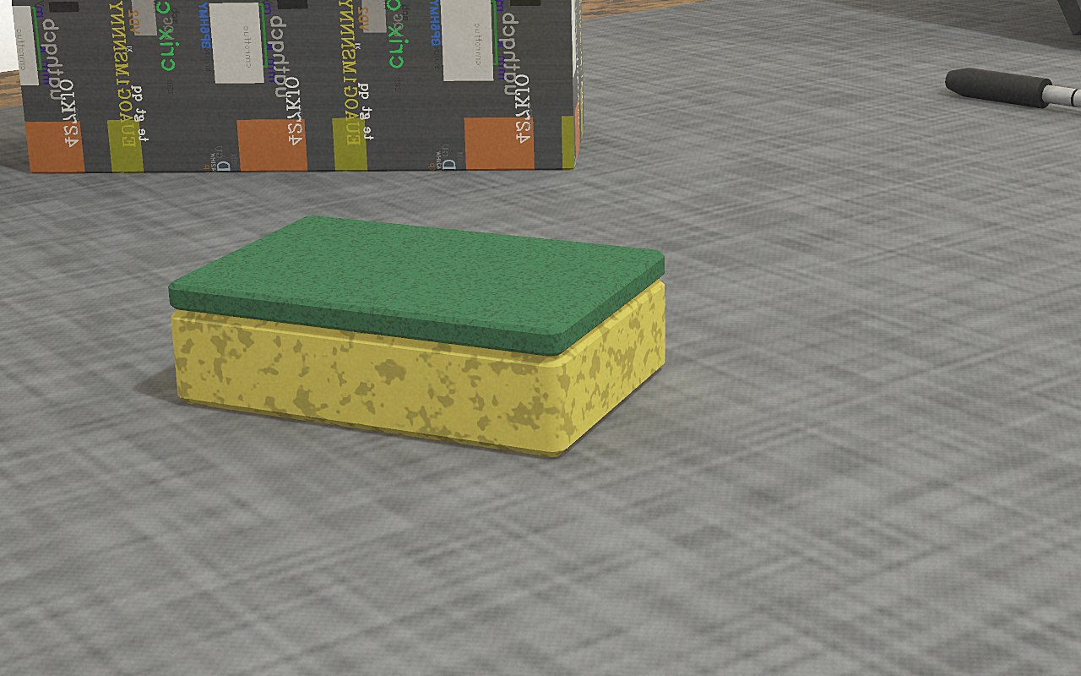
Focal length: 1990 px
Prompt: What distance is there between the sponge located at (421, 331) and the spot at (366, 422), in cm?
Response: I get 2.7 centimetres.

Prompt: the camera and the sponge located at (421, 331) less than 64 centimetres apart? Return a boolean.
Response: True

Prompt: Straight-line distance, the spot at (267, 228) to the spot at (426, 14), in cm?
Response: My estimate is 9.5 centimetres.

